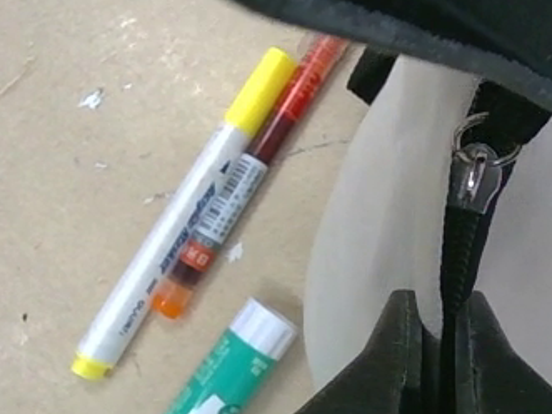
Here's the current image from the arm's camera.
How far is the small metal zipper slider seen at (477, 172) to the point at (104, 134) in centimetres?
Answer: about 17.5 centimetres
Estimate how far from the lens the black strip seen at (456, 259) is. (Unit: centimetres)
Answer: about 11.9 centimetres
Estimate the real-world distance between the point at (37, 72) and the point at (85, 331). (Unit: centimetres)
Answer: about 9.0 centimetres
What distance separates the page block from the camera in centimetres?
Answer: No page block in view, so I can't say.
